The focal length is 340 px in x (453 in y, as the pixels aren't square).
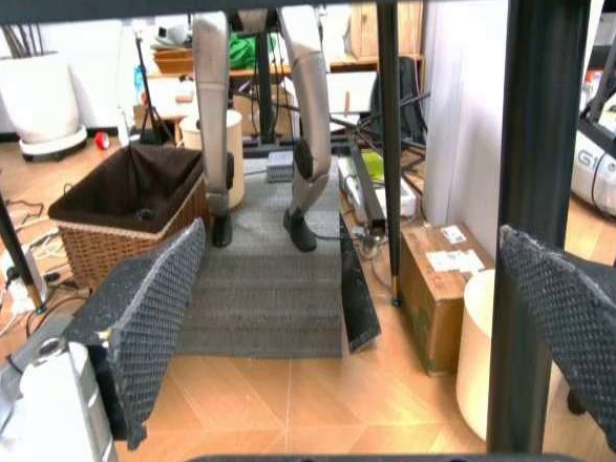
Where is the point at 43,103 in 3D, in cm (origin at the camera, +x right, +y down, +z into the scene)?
(-166.8, -60.3, 215.2)

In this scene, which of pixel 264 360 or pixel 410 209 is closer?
pixel 264 360

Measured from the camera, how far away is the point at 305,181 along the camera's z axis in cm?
103.2

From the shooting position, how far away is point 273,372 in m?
0.965

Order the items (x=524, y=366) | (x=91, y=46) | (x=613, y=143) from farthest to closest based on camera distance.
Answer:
(x=91, y=46), (x=613, y=143), (x=524, y=366)

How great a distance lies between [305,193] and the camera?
3.518 ft

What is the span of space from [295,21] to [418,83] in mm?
1453

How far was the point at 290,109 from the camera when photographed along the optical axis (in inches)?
77.08

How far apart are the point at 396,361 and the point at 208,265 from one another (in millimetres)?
641

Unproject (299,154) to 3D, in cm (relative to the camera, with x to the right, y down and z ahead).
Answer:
(-2.4, -17.1, 100.9)

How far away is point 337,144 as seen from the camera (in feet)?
6.148

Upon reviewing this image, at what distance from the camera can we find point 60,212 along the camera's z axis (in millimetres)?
946

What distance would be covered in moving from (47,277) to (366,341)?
123.6 cm

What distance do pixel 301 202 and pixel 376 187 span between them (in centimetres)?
62.9

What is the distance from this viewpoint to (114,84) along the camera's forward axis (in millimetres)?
2454

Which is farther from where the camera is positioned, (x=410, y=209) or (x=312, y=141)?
(x=410, y=209)

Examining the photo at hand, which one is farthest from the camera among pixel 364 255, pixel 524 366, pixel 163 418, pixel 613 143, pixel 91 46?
pixel 91 46

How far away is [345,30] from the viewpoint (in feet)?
7.341

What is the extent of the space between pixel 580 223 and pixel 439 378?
101.5 centimetres

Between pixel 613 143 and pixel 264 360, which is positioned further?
pixel 264 360

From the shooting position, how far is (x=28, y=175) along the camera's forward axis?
6.887 ft

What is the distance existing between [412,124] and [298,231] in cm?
113.3

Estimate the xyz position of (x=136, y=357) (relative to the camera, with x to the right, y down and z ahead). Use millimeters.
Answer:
(-31, 17, 62)
